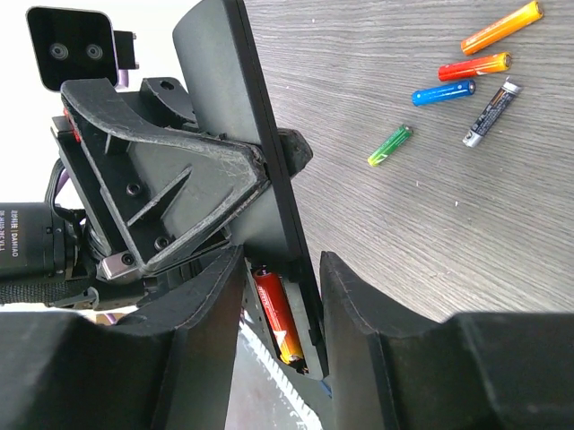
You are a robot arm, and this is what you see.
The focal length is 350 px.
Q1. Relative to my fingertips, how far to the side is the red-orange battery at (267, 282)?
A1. left: 0.5 centimetres

